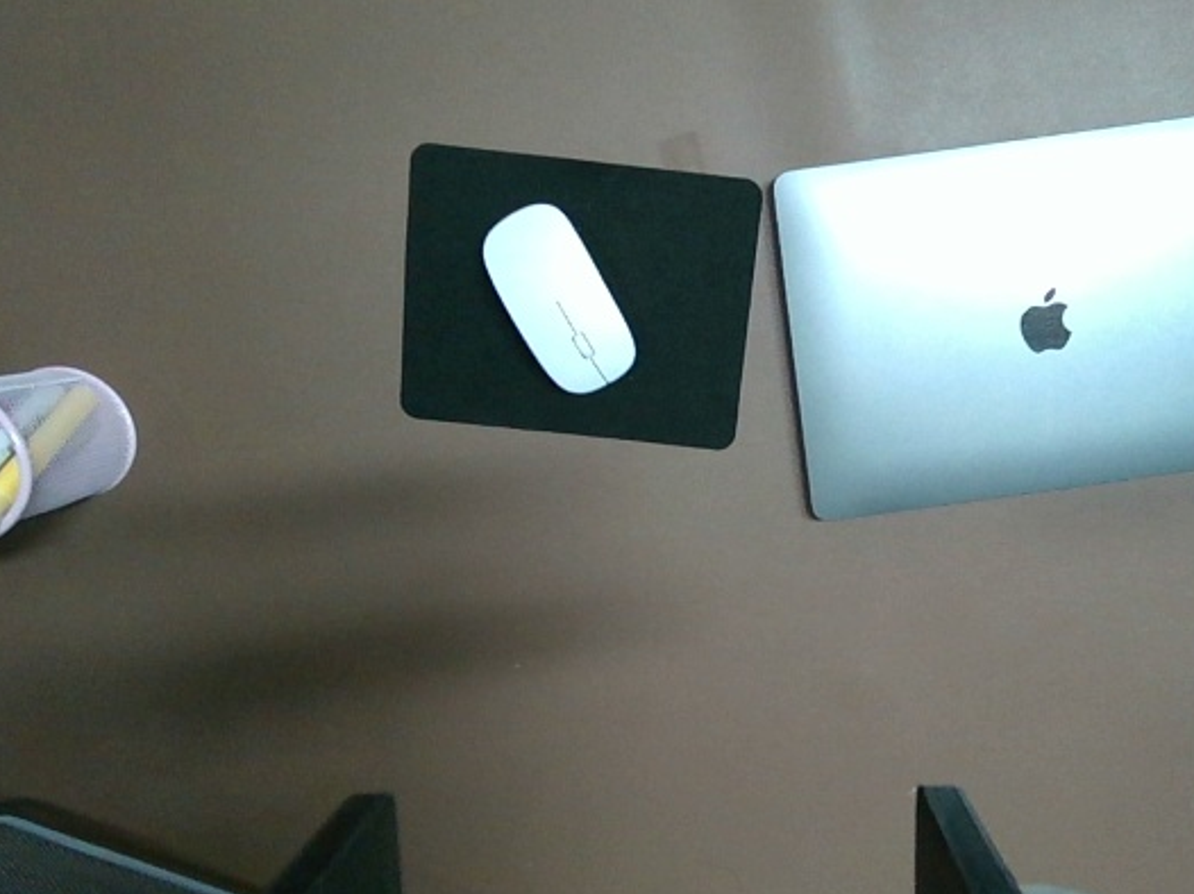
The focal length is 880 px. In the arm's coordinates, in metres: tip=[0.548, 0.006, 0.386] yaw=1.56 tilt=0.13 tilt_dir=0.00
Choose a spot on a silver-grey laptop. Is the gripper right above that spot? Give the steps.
Silver-grey laptop: at (1040, 314)
Where the gripper would land: (699, 442)
Error right in the picture ~ 0.207 m
Error up in the picture ~ 0.074 m
Picture right, in the arm's axes = (cos(yaw), sin(yaw)) = (cos(1.56), sin(1.56)) = (0.011, 1.000)
Picture up, in the arm's axes = (-sin(yaw), cos(yaw)) = (-1.000, 0.011)
Move = error right * picture right + error up * picture up = 0.207 * (0.011, 1.000) + 0.074 * (-1.000, 0.011) = (-0.072, 0.208) m
Target = tip + move = (0.548, 0.006) + (-0.072, 0.208) = (0.476, 0.214) m
Distance to move = sqrt((-0.072)**2 + 0.208**2) = 0.220 m
Lined up (within 0.02 m)? 0.220 >= 0.02, so no
